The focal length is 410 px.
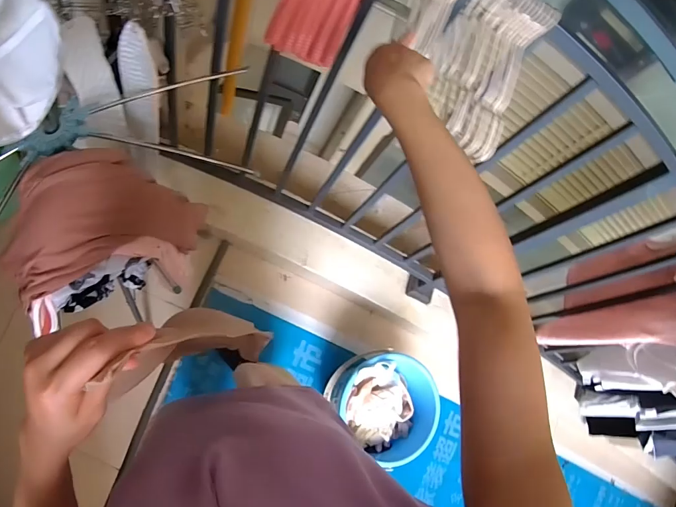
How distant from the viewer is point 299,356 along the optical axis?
53.86 inches

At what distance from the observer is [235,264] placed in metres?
1.381

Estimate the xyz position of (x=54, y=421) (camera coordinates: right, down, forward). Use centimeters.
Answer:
(-17.1, 9.8, 18.8)

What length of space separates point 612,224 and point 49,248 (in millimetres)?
1037

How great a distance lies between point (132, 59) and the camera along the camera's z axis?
21.40 inches

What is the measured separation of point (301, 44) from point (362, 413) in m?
0.967

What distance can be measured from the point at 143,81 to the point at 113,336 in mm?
550

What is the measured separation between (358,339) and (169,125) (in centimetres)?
95.9

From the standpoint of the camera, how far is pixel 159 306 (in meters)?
1.268

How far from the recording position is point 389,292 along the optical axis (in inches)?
58.00

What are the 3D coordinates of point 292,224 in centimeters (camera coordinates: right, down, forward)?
(-15.2, -9.9, 138.1)

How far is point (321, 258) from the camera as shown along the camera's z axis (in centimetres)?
140.1

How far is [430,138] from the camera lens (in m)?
0.359

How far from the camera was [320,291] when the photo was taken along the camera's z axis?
144.2cm

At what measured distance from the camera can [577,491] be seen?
5.763 ft

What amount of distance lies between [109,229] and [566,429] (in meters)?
2.089

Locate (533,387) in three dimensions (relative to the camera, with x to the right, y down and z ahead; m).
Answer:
(0.150, 0.090, 0.268)
